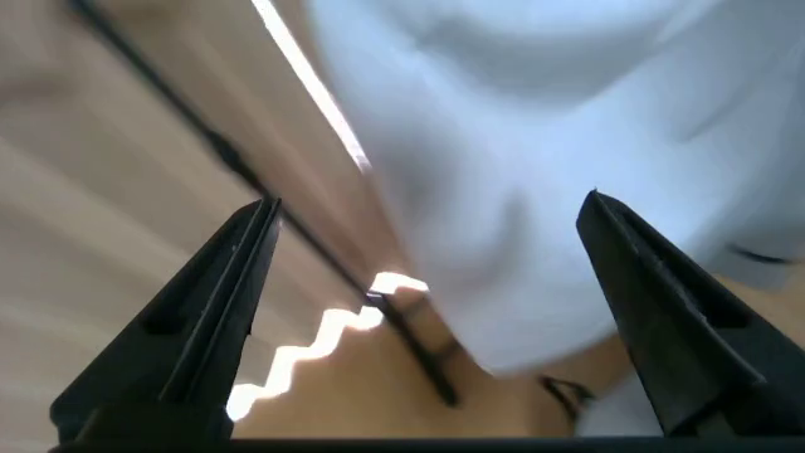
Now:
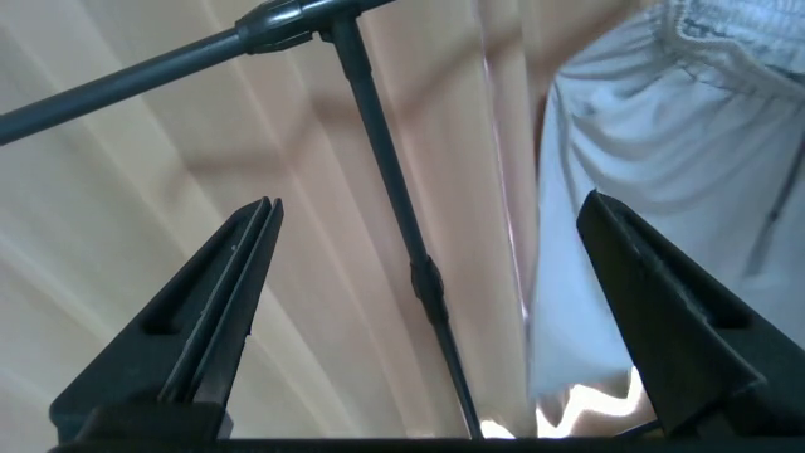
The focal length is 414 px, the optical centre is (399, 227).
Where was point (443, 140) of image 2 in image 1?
[220, 31]
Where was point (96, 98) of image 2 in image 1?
out of view
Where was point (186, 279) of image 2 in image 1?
on the gripper
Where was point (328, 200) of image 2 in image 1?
[134, 117]
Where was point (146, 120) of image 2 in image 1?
out of view
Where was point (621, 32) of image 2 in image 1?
out of view
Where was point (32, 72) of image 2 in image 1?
out of view
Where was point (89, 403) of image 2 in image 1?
on the gripper
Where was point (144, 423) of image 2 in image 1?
on the gripper
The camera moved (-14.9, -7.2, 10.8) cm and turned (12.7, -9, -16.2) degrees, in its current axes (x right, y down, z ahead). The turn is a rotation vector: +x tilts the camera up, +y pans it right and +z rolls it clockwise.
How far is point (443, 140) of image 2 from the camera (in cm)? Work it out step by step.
In image 1: (220, 31)
Lens distortion: small
Without the rotation = (220, 31) rotated by (-12.7, 9, 16.2) degrees = (345, 111)
Parallax in x = 345 - 443 = -98 px
Pixels from centre = 345 - 399 = -54 px
Depth = (focal length * move right - pixels from centre * move ahead) / parallax = (414 * (-14.9) - (-54) * 10.8) / (-98) = (-6168.6 - (-583.2)) / (-98) = -5585.4 / (-98) = 57.0 cm
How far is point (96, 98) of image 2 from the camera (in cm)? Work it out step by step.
In image 1: out of view, so can't triangulate
Estimated depth: about 29.2 cm
